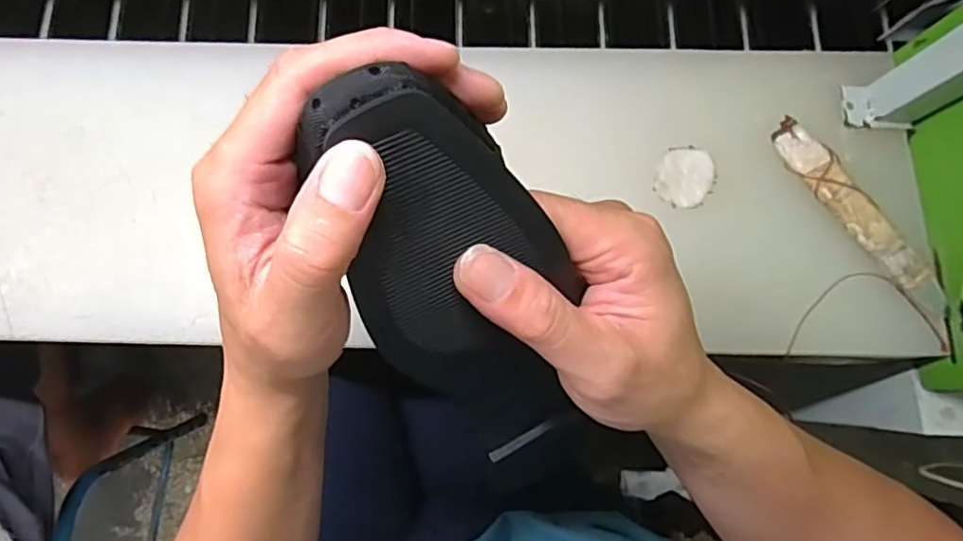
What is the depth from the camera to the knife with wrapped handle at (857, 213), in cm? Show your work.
Opposite edges: (778, 125), (944, 307)
Real size across the view ≈ 17.9 cm
Size in the image = √((944 − 778)² + (307 − 125)²) = 246 px
Focal length ≈ 600 px
Depth = focal length × real size ÷ size in the image = 600 × 17.9 ÷ 246 = 43.7 cm
